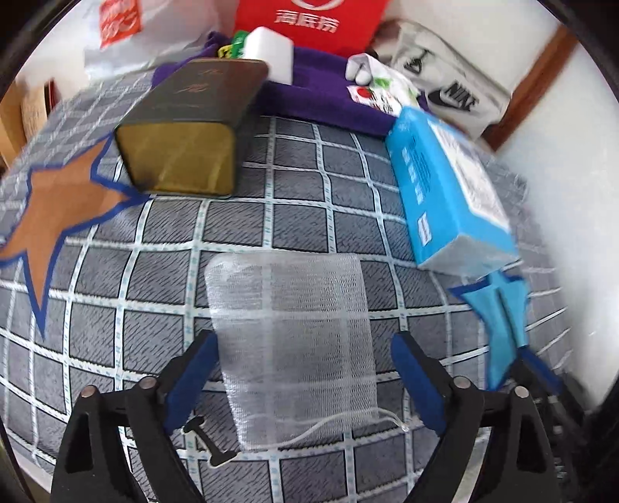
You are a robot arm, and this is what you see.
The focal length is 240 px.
range offset the spot at pixel (381, 81) behind the spot at pixel (287, 396) ... 4.9 inches
the spot at pixel (380, 221) compared to the spot at pixel (206, 102), nearer ... The spot at pixel (206, 102)
estimated 3D distance, the spot at pixel (381, 81) to the spot at pixel (503, 291) ... 11.9 inches
the spot at pixel (503, 291) distance from viewpoint ... 7.4 inches
the spot at pixel (336, 144) depth estimate ... 8.0 inches
the spot at pixel (503, 274) camera depth ... 8.0 inches
straight-line distance the spot at pixel (380, 221) to the spot at pixel (503, 274) ... 6.9 inches
